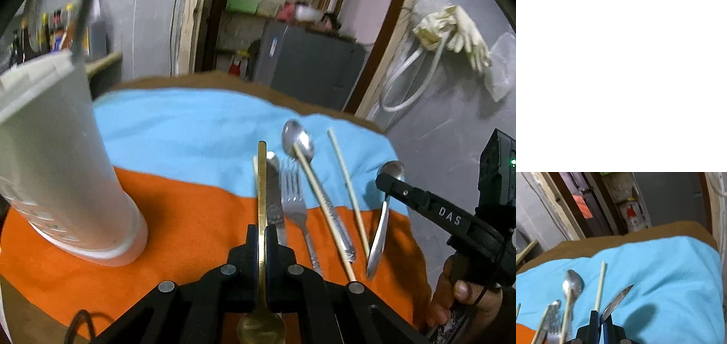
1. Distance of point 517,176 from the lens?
18.7 inches
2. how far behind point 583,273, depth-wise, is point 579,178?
35.3 inches
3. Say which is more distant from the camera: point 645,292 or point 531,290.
Point 531,290
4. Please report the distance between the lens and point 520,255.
23.7 inches
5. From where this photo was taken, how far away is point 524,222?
25.3 inches
